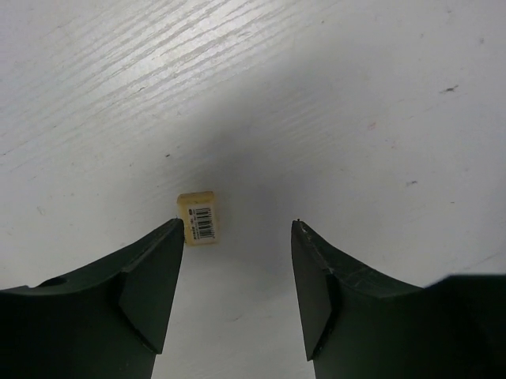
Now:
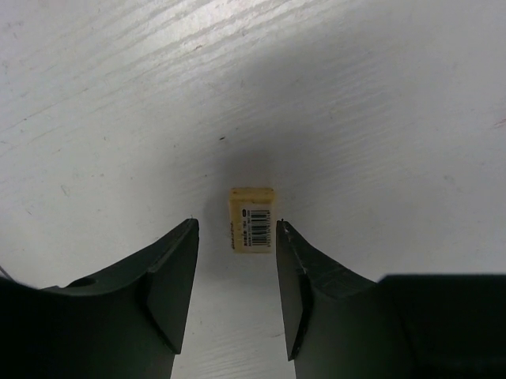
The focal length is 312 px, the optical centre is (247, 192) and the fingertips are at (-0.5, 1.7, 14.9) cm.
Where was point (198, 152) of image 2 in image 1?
[150, 168]
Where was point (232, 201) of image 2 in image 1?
[180, 204]
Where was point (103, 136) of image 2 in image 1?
[72, 162]
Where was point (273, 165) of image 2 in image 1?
[210, 173]
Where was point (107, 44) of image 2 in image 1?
[71, 91]
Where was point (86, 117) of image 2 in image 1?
[56, 148]
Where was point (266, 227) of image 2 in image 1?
[209, 222]
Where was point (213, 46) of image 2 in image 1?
[152, 87]
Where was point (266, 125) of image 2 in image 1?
[201, 143]
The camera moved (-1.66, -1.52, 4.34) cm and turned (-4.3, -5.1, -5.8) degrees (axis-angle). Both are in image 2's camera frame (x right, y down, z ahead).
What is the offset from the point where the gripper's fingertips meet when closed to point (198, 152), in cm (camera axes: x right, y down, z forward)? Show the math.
Match in image 1: (150, 168)
Lens distortion: small
Corrected for the turn = (150, 168) rotated by (4.3, 5.1, 5.8) degrees = (183, 137)
Shift in x = 183 - 198 = -15 px
Pixels from centre = 183 - 247 = -64 px
Depth = (focal length × move right - pixels from centre × move ahead) / shift = (312 × (-1.66) - (-64) × 4.34) / (-15) = (-517.92 - (-277.76)) / (-15) = -240.16 / (-15) = 16.0 cm
Right of the camera = (x - centre x) × depth / focal length = (198 - 247) × 16.0 / 312 = -2.5 cm
Down from the camera = (y - centre y) × depth / focal length = (152 - 192) × 16.0 / 312 = -2.1 cm
Offset = (right, down, depth) - fingertips = (-2.5, -2.1, 16.0) - (-0.5, 1.7, 14.9) = (-2.0, -3.8, 1.1) cm
Between the fingers? no
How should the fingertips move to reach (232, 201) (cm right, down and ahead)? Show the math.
Match in image 1: (180, 204)
Lens distortion: small
Corrected for the turn = (180, 204) rotated by (4.3, 5.1, 5.8) degrees = (209, 175)
Shift in y = 175 - 201 = -26 px
Pixels from centre = 175 - 192 = -17 px
Depth = (focal length × move down - pixels from centre × move ahead) / shift = (312 × (-1.52) - (-17) × 4.34) / (-26) = (-474.24 - (-73.78)) / (-26) = -400.46 / (-26) = 15.4 cm
Right of the camera = (x - centre x) × depth / focal length = (232 - 247) × 15.4 / 312 = -0.7 cm
Down from the camera = (y - centre y) × depth / focal length = (201 - 192) × 15.4 / 312 = 0.4 cm
Offset = (right, down, depth) - fingertips = (-0.7, 0.4, 15.4) - (-0.5, 1.7, 14.9) = (-0.2, -1.3, 0.5) cm
Between the fingers? maybe
